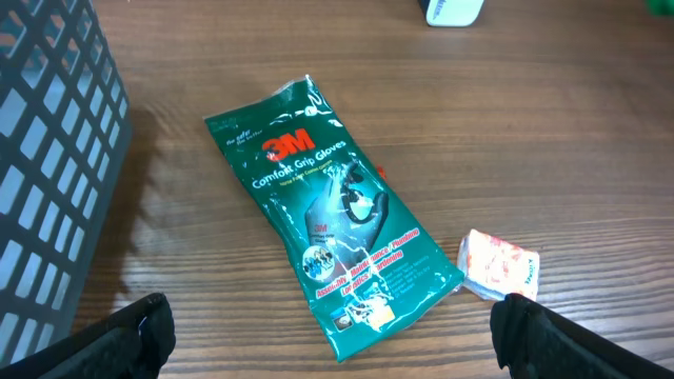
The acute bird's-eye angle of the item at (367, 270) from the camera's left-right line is 58 degrees.
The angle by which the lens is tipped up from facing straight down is 30 degrees.
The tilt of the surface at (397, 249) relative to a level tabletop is 5 degrees.
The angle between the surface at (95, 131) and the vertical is 6 degrees.
